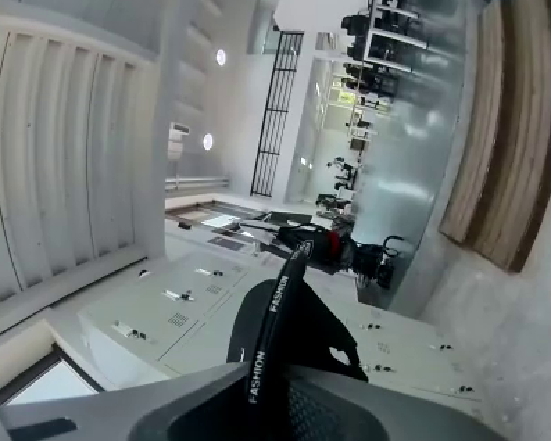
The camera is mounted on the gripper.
**What's the distance from my viewpoint to pixel (197, 215)? Reply in plain English.**
Somewhere near 5.68 metres.

**Distance of pixel (421, 136) from the lens? Reply in plain English.**
2.06 metres or so.

**Give me the direct distance from pixel (354, 151) to pixel (442, 289). Reply in plain English.**
Estimated: 6.85 metres.

